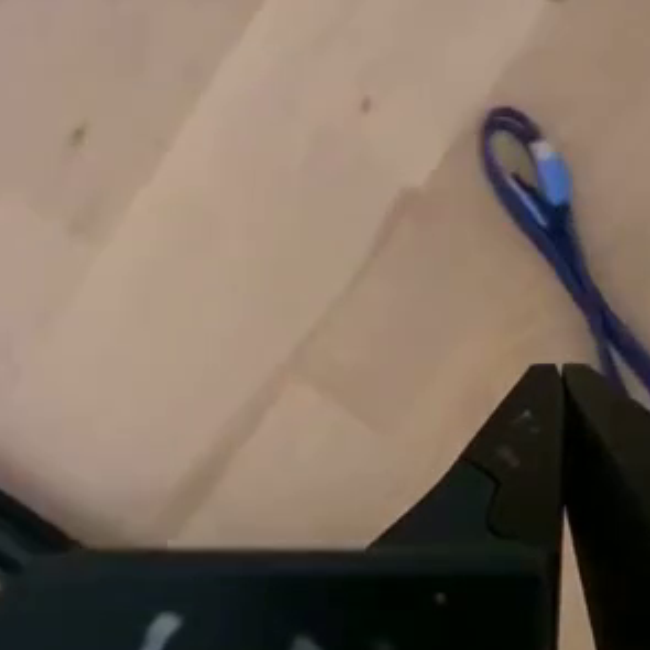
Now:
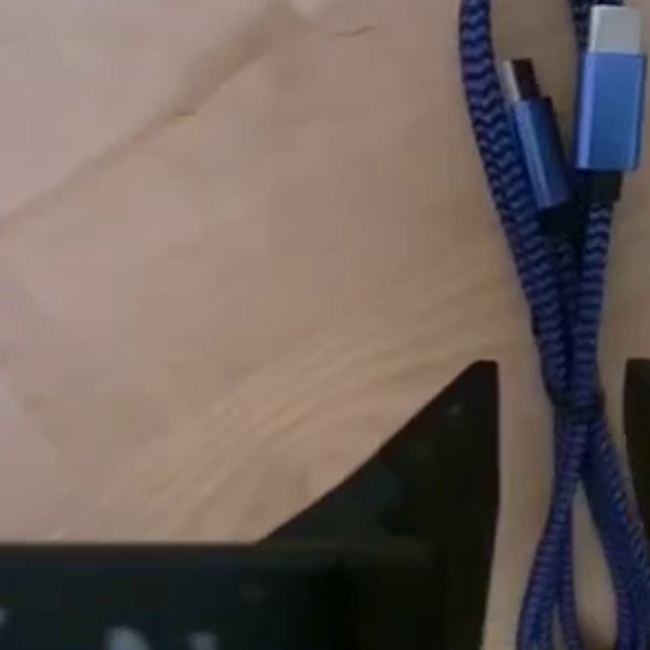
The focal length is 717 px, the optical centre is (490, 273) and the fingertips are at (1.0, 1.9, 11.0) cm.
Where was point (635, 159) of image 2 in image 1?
[573, 194]
